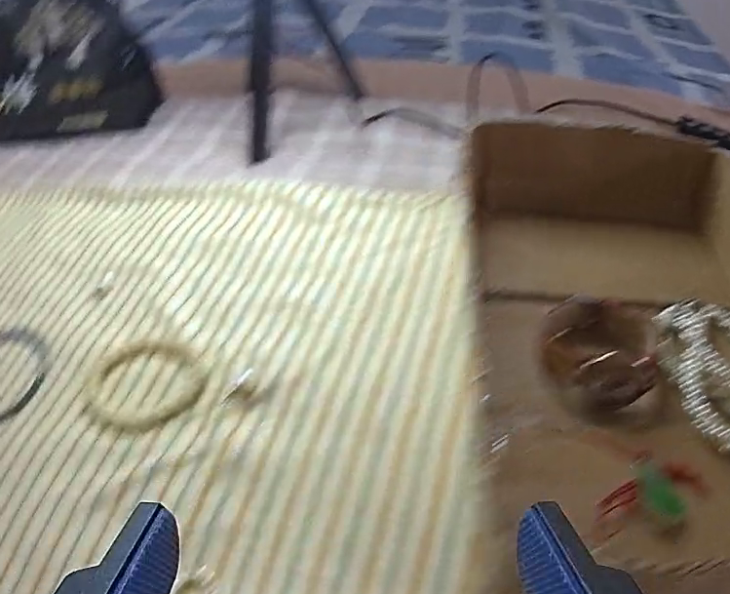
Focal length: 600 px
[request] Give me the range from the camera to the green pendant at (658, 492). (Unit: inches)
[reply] ~8.3 in.
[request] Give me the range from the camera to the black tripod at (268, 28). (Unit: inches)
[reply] ~16.7 in.
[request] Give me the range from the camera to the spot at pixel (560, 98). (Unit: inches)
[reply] ~20.5 in.
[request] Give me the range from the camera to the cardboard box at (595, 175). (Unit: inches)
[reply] ~13.6 in.
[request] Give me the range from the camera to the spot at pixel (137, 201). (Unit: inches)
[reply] ~16.0 in.
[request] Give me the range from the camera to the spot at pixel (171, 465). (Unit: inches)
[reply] ~9.7 in.
